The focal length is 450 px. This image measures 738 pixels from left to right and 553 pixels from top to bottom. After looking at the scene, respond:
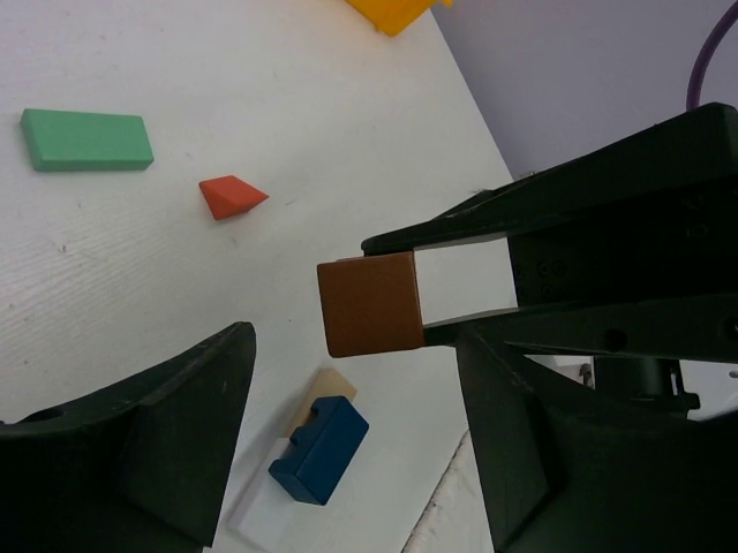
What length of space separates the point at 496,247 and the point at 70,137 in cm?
47.6

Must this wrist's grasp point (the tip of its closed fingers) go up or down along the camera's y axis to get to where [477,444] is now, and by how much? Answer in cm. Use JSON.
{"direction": "down", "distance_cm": 2.1}

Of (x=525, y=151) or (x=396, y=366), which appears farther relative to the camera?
(x=525, y=151)

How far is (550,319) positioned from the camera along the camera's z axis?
0.537ft

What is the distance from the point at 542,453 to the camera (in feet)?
0.24

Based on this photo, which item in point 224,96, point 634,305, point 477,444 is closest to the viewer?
point 477,444

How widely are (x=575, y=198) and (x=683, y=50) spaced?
52.0 cm

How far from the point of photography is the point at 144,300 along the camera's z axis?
265mm

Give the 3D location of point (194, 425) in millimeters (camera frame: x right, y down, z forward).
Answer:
(-42, 34, 104)

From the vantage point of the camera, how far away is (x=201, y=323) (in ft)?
0.94

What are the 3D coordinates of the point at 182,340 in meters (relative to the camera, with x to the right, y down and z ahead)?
(-0.119, 0.037, 0.275)

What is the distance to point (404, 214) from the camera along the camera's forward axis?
1.536ft

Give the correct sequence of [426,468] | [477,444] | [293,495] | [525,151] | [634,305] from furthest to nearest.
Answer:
[525,151] → [426,468] → [293,495] → [634,305] → [477,444]

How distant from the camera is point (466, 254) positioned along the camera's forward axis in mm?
532

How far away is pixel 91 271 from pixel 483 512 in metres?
0.39

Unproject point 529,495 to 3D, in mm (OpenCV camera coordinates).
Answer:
(28, 39, 80)

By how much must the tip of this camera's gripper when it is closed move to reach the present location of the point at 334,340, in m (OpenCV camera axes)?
(-0.007, -0.003, 0.014)

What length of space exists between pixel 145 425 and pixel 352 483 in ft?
0.94

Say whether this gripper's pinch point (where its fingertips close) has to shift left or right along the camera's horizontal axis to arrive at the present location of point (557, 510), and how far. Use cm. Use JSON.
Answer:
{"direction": "right", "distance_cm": 3.6}

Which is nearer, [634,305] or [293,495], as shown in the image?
[634,305]

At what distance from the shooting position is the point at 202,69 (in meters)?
0.34

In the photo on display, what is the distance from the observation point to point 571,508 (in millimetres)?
65

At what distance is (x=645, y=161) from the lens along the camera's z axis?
0.481ft

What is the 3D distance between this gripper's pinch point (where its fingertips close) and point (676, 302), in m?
0.11

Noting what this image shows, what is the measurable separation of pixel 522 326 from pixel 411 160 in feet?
1.21

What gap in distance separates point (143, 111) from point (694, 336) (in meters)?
0.33

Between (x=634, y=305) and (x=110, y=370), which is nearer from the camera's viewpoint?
(x=634, y=305)
